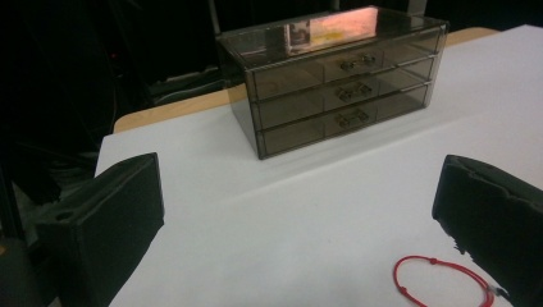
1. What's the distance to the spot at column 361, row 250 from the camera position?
It's about 217 mm away.
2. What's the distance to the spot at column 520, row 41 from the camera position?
It's about 500 mm away.
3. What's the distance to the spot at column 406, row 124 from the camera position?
It's about 340 mm away.
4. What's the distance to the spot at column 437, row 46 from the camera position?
It's about 314 mm away.
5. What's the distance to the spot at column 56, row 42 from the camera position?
It's about 1000 mm away.
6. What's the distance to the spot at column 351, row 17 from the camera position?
It's about 371 mm away.
